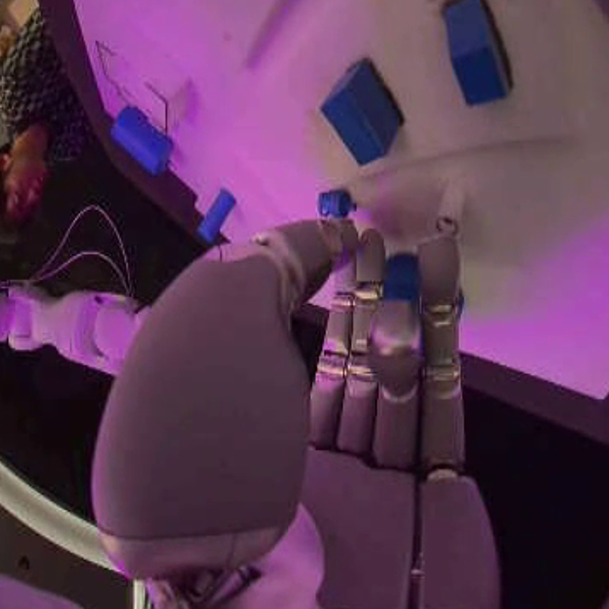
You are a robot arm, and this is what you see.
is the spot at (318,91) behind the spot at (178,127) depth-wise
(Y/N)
N
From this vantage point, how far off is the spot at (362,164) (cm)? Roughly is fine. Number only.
7
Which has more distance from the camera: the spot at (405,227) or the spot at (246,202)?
spot at (246,202)
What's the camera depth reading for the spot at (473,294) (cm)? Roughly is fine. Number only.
12
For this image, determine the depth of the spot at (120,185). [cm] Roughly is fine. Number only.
51
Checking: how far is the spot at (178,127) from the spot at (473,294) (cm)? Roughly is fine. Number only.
25
